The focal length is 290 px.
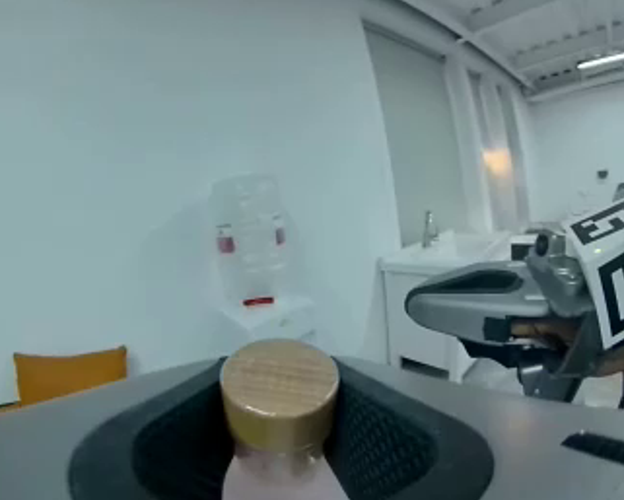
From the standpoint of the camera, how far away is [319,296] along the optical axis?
163.7 cm

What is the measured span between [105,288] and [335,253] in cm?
118.6

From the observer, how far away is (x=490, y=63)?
3358mm

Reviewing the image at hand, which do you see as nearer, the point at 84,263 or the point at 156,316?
the point at 84,263

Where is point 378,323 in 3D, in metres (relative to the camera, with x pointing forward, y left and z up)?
(1.962, -0.448, -0.499)

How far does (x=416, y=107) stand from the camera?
97.40 inches

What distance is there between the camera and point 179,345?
1171 mm

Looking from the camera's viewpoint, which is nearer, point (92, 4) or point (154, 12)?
point (92, 4)

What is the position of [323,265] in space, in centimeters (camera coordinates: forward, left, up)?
(164.6, -6.6, -8.8)

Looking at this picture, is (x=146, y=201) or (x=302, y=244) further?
(x=302, y=244)

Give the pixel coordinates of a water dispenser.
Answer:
(247,244)

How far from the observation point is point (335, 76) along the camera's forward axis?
1.67 metres

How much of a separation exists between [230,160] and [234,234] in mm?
443

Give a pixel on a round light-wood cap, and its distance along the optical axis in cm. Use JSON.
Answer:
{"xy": [280, 397], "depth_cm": 7.0}

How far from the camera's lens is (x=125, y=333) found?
3.377 ft

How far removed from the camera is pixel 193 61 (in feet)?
3.69

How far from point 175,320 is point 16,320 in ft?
2.11

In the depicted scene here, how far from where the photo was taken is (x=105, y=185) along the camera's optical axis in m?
0.95

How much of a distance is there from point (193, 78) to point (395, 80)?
1.85m
